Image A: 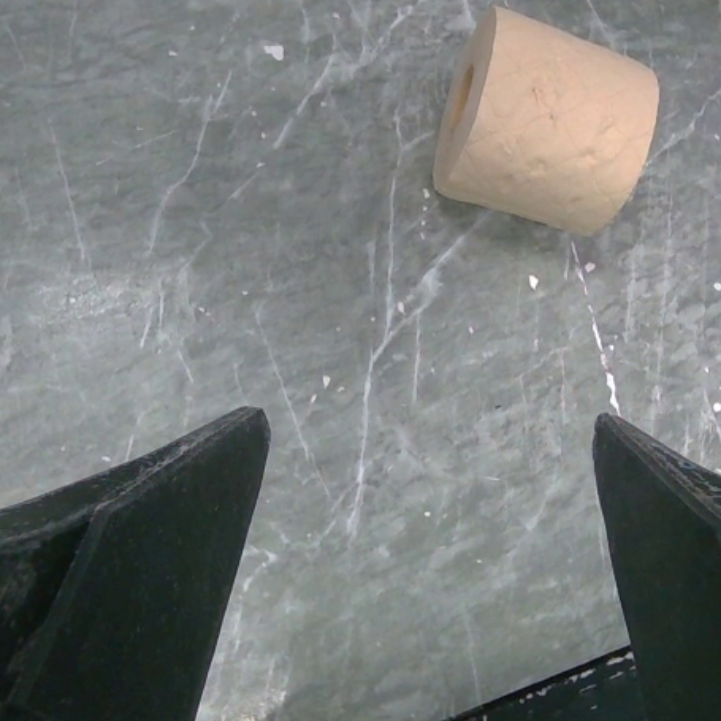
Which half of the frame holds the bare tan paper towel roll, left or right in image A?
right

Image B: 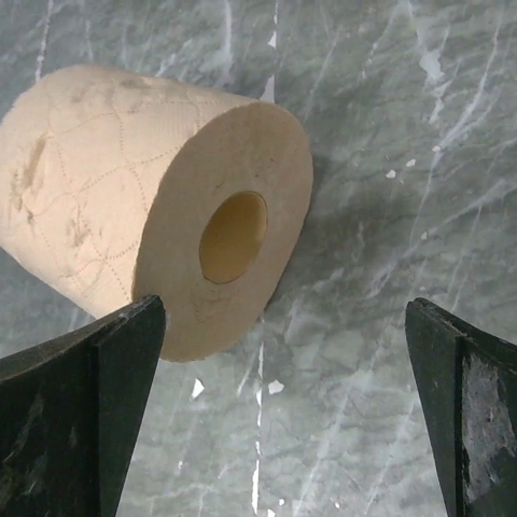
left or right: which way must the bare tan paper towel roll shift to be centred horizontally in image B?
right

